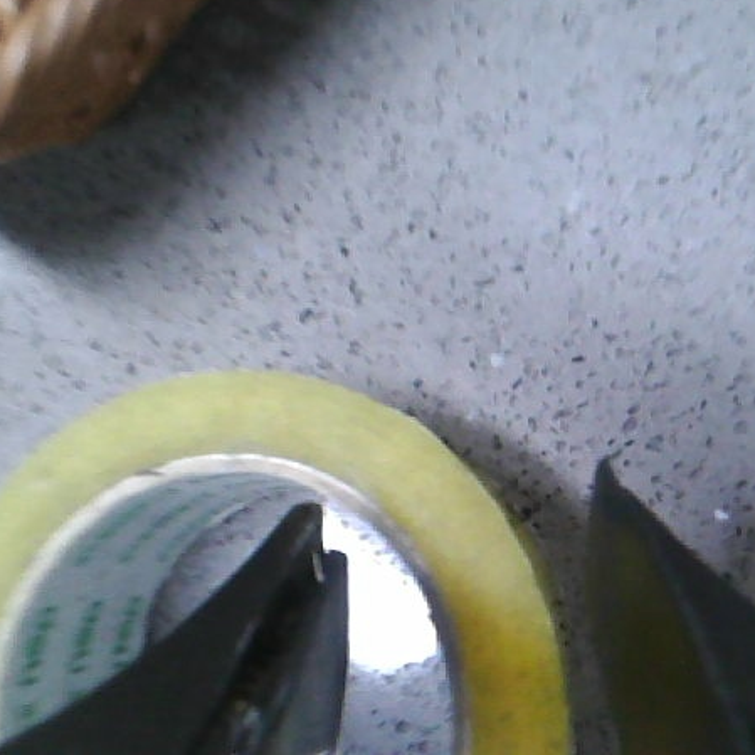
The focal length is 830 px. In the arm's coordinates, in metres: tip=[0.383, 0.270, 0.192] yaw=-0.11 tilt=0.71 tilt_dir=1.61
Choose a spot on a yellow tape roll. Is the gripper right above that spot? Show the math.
Yellow tape roll: at (313, 422)
Going straight down, the gripper lands at: (479, 566)
Gap right in the image: about -0.027 m
Gap up in the image: about 0.024 m
Image right, in the arm's axes = (cos(yaw), sin(yaw)) = (cos(-0.11), sin(-0.11)) = (0.994, -0.110)
Image up, in the arm's axes = (-sin(yaw), cos(yaw)) = (0.110, 0.994)
Move = gap right * image right + gap up * image up = -0.027 * (0.994, -0.110) + 0.024 * (0.110, 0.994) = (-0.024, 0.027) m
New position = tip + move = (0.383, 0.270) + (-0.024, 0.027) = (0.359, 0.297) m
Distance to move = sqrt((-0.024)^2 + 0.027^2) = 0.036 m
Lined up (within 0.02 m)? 0.036 >= 0.02, so no
